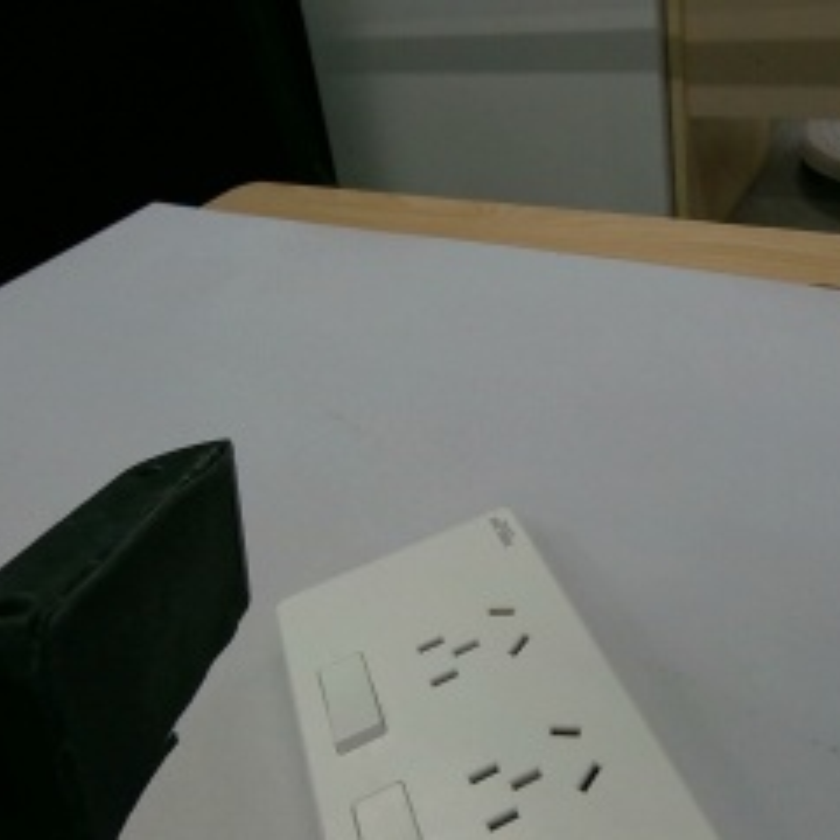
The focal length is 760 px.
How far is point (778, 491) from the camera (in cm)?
28.0
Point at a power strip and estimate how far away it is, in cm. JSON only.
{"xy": [474, 698], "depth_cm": 20.8}
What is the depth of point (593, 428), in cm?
32.6
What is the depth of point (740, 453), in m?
0.30
